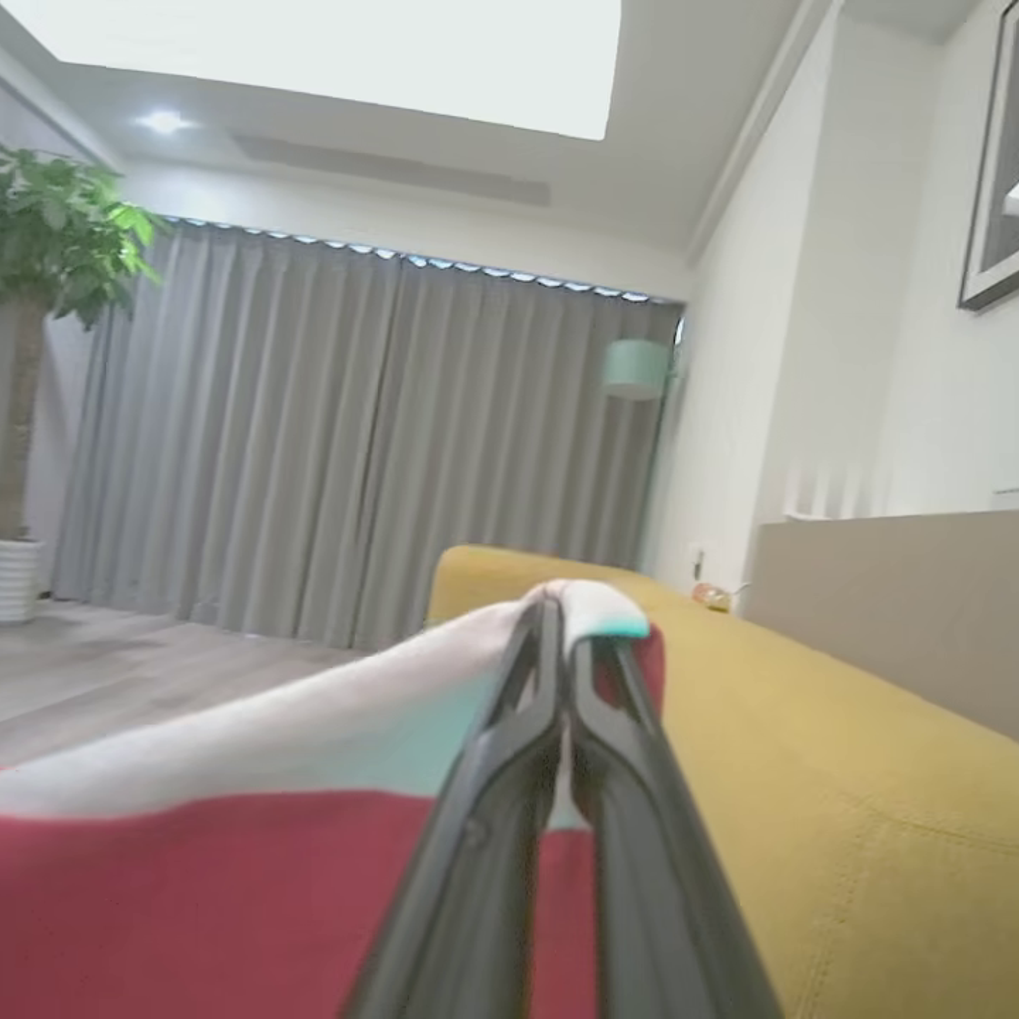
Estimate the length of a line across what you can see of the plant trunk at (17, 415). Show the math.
Real size ≈ 104.8 cm
Edges: (5, 540), (28, 302)
Apparent size = √((28 − 5)² + (540 − 302)²) = 239 px
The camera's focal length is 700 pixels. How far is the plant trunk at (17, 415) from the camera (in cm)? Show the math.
Distance from the camera = focal length × real size / apparent size = 700 × 104.8 / 239 = 306.9 cm
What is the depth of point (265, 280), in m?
3.684
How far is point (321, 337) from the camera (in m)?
3.697
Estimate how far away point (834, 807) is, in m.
0.442
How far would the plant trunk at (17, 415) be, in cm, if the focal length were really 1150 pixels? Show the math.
Distance from the camera = focal length × real size / apparent size = 1150 × 104.8 / 239 = 504.3 cm
